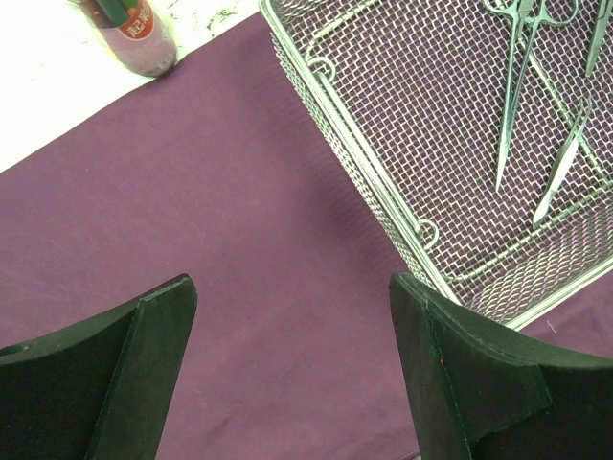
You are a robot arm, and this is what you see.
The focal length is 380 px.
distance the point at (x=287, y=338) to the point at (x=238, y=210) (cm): 9.9
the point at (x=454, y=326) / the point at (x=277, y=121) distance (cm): 21.6
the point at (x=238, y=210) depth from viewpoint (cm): 26.9
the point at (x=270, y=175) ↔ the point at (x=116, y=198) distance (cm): 11.1
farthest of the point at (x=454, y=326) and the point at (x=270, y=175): point at (x=270, y=175)
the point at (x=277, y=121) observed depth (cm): 27.0
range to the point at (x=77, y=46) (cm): 26.5
